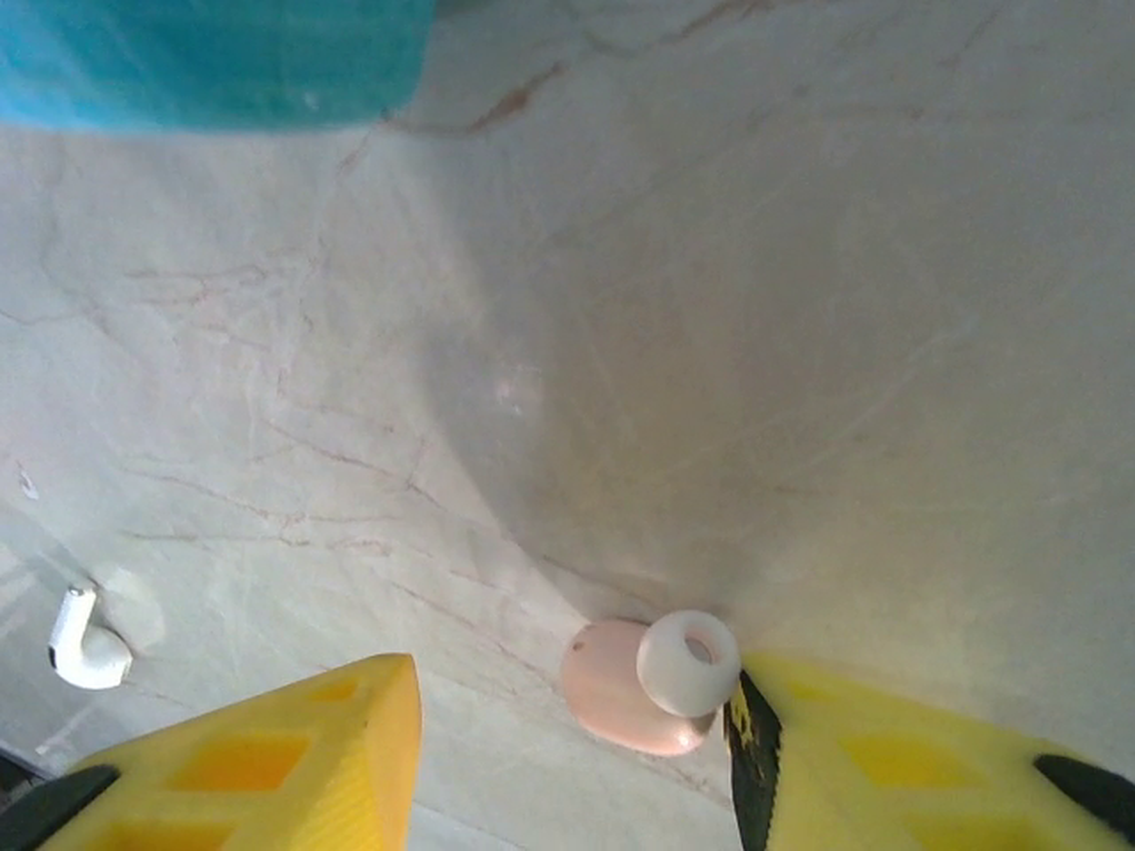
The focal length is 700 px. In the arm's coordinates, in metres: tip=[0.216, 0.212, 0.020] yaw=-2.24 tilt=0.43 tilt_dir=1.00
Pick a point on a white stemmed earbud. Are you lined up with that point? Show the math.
White stemmed earbud: pixel (89, 655)
Spot straight below the gripper: (575, 681)
Offset right in the picture ≈ -0.139 m
Offset up in the picture ≈ -0.060 m, after correcting for the viewing angle (in raw pixels, the point is above the landing spot)
Picture right, in the arm's axes = (cos(yaw), sin(yaw)) = (cos(-2.24), sin(-2.24)) = (-0.620, -0.784)
Picture up, in the arm's axes = (-sin(yaw), cos(yaw)) = (0.784, -0.620)
Move = offset right * picture right + offset up * picture up = -0.139 * (-0.620, -0.784) + (-0.060) * (0.784, -0.620) = (0.039, 0.146) m
Target = tip + move = (0.216, 0.212) + (0.039, 0.146) = (0.255, 0.358) m
Length of the move = sqrt(0.039^2 + 0.146^2) = 0.151 m
Lined up (within 0.02 m)? 0.151 >= 0.02, so no
